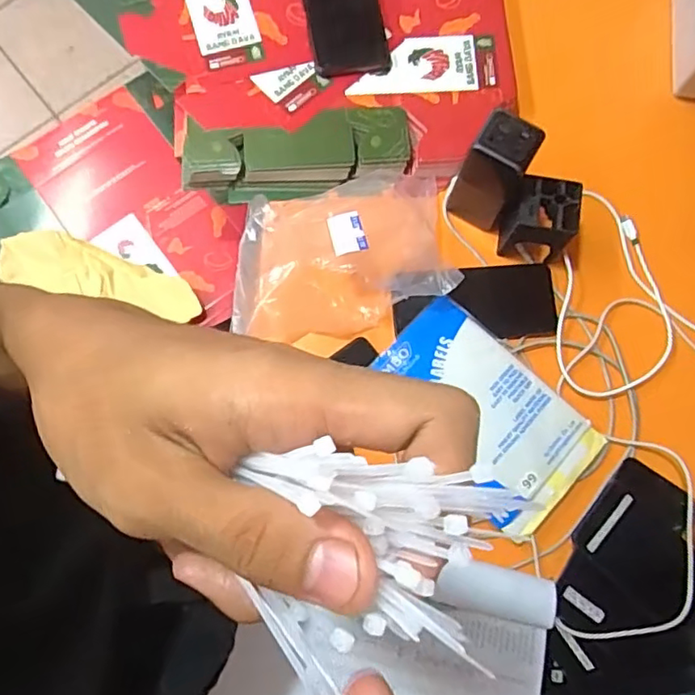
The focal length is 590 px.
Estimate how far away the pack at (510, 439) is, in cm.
57.5
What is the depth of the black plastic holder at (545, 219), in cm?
58.8
